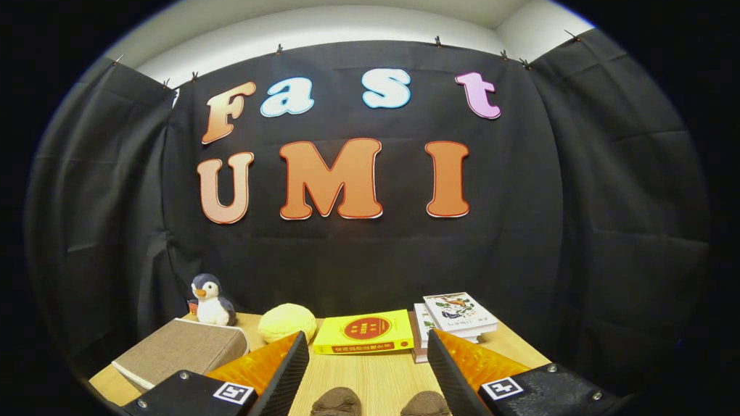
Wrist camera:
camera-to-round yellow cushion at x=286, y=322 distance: 52 cm
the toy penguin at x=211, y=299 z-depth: 57 cm
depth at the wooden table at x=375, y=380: 40 cm
